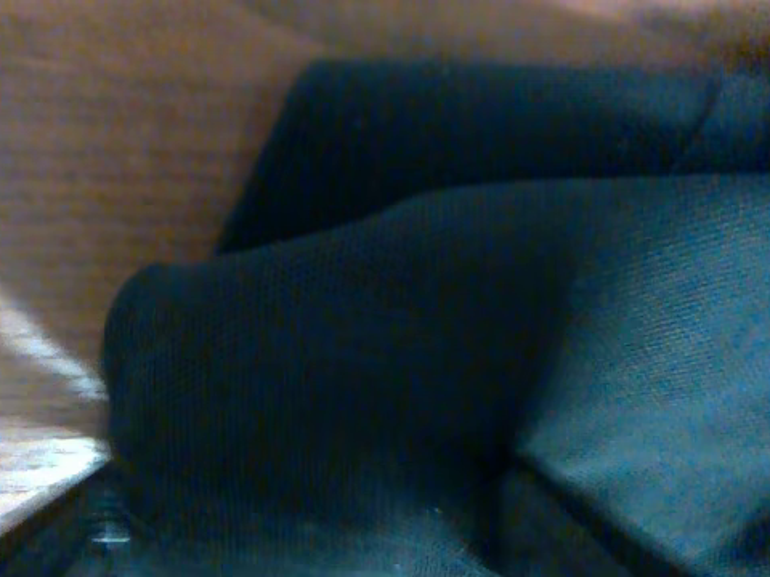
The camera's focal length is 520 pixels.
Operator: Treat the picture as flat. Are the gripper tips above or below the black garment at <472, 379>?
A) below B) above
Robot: A)
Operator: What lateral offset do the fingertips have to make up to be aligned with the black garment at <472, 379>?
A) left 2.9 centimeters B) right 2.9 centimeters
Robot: B)
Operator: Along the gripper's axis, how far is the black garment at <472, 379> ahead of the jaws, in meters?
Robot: 0.005 meters.
